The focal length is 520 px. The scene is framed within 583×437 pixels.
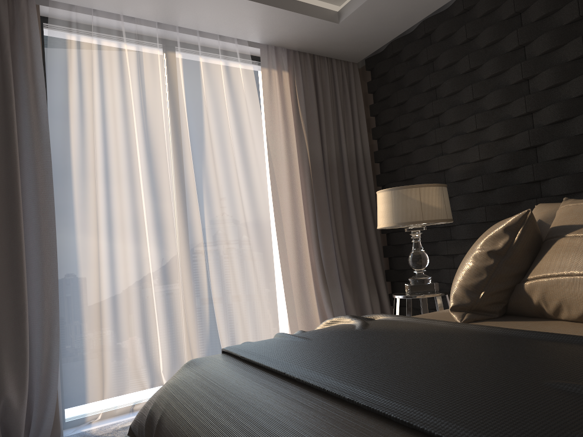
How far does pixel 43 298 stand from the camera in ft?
9.59

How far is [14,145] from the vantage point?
2.91 metres

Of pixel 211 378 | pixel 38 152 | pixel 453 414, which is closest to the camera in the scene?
pixel 453 414

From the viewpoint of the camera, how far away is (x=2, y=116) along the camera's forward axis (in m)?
2.95

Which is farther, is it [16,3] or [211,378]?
[16,3]

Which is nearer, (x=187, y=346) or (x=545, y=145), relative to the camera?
(x=545, y=145)

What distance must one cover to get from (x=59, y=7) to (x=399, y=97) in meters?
2.34

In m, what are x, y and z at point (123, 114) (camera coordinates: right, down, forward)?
(-1.04, -0.65, 3.35)

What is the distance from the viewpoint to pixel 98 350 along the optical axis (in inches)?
123

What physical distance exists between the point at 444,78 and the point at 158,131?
6.42 feet

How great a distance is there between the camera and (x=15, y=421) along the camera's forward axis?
2.68 meters

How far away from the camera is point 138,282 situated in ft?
10.8

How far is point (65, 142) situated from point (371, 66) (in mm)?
2429

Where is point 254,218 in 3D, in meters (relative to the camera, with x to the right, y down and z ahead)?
(-0.27, 0.00, 3.83)

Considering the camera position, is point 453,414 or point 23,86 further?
point 23,86

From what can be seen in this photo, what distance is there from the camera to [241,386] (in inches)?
55.2

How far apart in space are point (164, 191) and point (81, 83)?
0.79 metres

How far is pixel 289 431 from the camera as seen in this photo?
40.7 inches

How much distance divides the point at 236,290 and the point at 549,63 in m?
2.44

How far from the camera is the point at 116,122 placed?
333cm

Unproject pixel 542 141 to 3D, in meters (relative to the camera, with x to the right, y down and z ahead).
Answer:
(1.41, -0.44, 2.79)

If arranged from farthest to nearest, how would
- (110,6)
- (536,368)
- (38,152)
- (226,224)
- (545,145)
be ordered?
(226,224), (110,6), (38,152), (545,145), (536,368)

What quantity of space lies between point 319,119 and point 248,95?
24.9 inches
